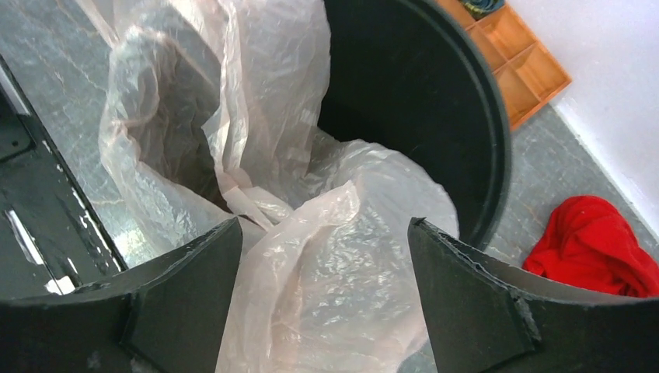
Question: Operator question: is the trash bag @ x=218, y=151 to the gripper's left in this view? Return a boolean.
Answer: True

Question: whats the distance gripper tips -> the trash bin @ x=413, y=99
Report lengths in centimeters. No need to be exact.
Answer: Around 18 cm.

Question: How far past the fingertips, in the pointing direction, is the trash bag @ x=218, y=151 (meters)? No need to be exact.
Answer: Around 0.05 m.

